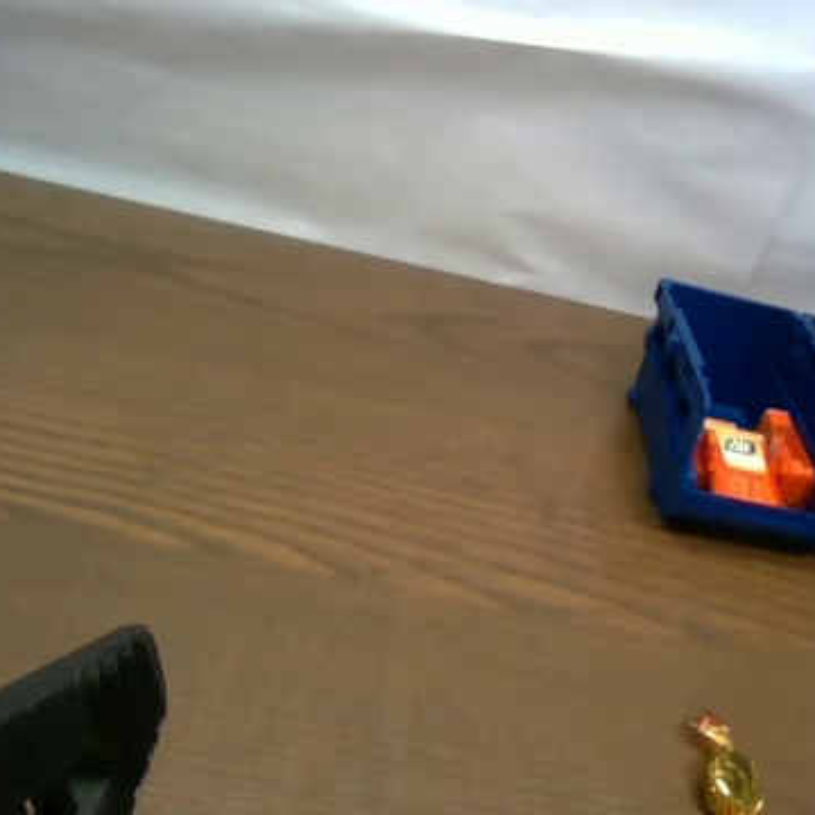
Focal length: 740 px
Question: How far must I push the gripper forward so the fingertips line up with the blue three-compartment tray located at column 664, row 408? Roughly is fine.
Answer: Still 12in.

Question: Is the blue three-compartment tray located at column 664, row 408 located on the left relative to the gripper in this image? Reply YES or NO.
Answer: NO

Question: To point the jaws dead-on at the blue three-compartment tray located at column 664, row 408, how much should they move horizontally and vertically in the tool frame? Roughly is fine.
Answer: Move the gripper 3in to the right and 4in down.

